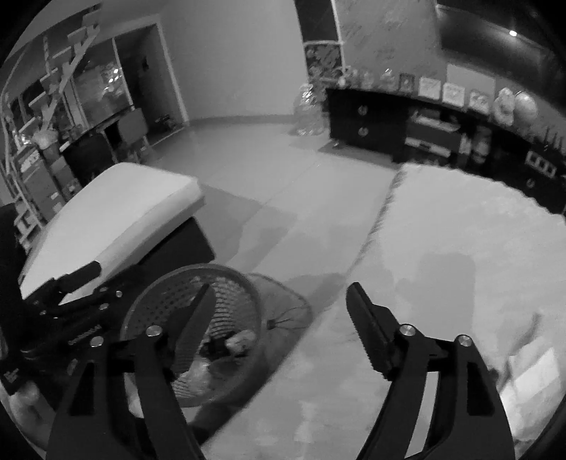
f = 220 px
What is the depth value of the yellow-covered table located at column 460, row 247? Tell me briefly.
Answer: Its depth is about 25.0 cm.
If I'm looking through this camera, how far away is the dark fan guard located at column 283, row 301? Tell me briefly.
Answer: 44.3 cm from the camera.
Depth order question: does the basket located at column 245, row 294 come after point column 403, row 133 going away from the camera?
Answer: No
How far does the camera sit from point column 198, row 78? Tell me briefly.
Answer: Maybe 231.1 cm.
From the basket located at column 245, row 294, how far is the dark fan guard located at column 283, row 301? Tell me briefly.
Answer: roughly 17.2 cm
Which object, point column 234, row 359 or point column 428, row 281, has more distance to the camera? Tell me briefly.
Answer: point column 234, row 359
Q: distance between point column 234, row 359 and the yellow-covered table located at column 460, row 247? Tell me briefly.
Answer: About 37.3 cm apart.
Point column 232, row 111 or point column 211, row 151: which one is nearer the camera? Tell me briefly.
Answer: Point column 211, row 151 is nearer the lens.
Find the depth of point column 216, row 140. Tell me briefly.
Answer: 204.7 cm from the camera.
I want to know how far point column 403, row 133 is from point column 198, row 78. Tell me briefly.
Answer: About 274.1 cm.
